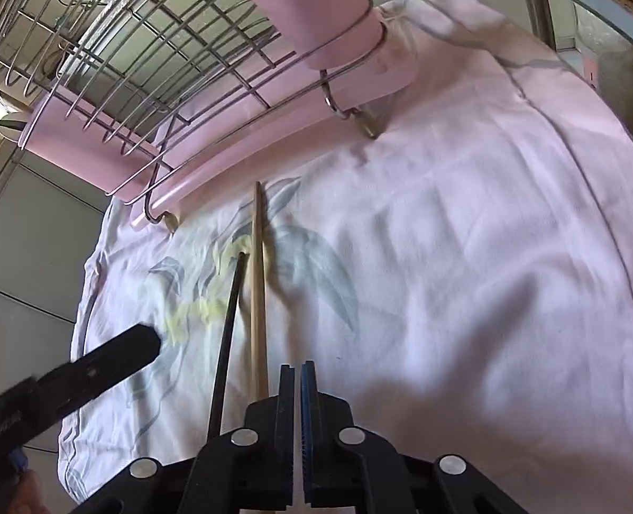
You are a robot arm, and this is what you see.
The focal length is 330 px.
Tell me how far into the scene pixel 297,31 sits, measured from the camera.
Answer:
14.5 centimetres
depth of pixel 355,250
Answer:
15.5 centimetres
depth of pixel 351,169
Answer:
18.1 centimetres
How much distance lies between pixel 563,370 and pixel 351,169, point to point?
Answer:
14.6 centimetres
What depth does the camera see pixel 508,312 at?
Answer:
10.7 centimetres
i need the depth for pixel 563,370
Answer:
8.7 centimetres
